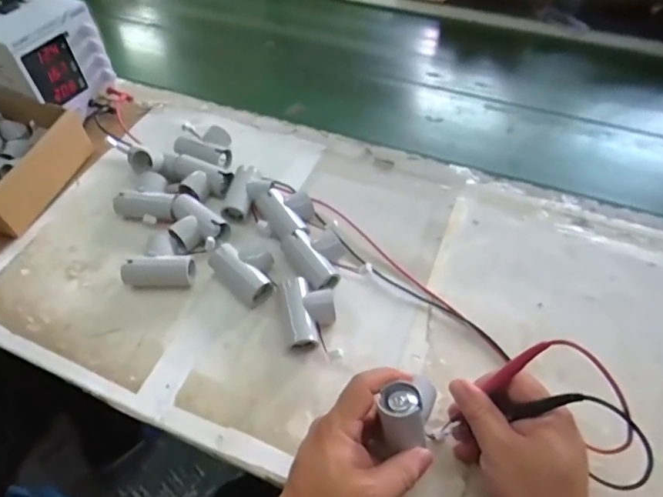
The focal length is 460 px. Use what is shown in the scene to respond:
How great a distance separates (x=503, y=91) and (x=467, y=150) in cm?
30.4

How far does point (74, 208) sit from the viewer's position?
60.0 cm

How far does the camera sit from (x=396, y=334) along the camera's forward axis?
0.480m

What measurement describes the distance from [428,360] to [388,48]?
0.788 m

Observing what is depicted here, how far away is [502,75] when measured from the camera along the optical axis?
901 mm

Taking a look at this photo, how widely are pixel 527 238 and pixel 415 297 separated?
0.164 metres

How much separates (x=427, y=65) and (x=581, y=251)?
1.920 ft

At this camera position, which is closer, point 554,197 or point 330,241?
point 330,241

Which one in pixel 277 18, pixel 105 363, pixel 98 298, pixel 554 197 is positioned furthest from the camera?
pixel 277 18

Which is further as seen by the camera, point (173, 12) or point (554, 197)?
point (173, 12)

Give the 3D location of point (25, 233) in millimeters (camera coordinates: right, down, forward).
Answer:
(-381, -18, 565)

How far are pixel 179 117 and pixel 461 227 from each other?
0.443 meters

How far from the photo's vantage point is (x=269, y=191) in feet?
1.843

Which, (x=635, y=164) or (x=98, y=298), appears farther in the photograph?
(x=635, y=164)

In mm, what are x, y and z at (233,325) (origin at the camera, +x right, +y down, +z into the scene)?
(-104, 82, 490)

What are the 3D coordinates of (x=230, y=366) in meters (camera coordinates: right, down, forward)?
(-0.101, 0.118, 0.458)

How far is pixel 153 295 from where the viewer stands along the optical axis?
519mm

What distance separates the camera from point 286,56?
127.3cm

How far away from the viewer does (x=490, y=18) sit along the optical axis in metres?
0.892

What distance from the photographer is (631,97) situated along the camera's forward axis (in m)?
0.707

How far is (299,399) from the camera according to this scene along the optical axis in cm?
44.1

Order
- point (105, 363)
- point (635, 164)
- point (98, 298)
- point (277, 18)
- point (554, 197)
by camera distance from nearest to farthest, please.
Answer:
point (105, 363), point (98, 298), point (554, 197), point (635, 164), point (277, 18)

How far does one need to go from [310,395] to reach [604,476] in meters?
0.257
